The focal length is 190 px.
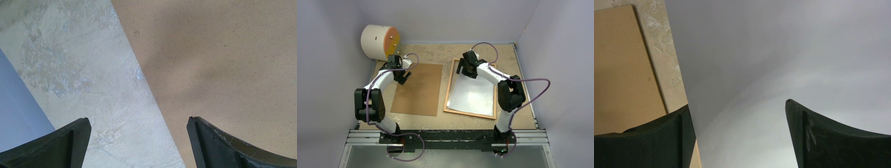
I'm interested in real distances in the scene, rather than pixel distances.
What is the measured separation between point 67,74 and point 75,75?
1.4 centimetres

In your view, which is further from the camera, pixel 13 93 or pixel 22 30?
pixel 13 93

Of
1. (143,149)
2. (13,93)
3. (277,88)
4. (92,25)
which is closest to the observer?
(277,88)

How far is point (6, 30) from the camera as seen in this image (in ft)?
0.875

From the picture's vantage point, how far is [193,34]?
0.177m

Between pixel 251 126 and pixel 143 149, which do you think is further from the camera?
pixel 143 149

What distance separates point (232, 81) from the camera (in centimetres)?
17.8

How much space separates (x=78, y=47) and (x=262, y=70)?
0.199 m

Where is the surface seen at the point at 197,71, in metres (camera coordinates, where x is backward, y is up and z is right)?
(-0.187, 0.013, 0.048)

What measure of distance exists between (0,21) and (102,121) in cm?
19.9

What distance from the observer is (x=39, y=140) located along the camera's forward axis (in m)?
0.097

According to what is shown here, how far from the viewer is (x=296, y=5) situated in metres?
0.142

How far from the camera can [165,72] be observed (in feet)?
0.659

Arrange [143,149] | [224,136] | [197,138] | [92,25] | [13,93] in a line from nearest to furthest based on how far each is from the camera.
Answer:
[224,136] < [197,138] < [92,25] < [143,149] < [13,93]

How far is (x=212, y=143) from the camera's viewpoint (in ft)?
0.338

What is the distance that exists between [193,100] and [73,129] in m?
0.127

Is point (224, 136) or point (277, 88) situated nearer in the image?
point (224, 136)

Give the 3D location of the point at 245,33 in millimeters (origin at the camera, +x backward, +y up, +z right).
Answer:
(-161, 43, 82)

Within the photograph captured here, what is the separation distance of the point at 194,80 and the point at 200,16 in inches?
2.39

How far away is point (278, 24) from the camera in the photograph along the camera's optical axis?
0.493 feet

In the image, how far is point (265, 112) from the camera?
176 millimetres

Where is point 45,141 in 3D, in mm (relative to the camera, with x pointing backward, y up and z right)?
(-94, -28, -52)

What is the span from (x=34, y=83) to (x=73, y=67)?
8.8 centimetres
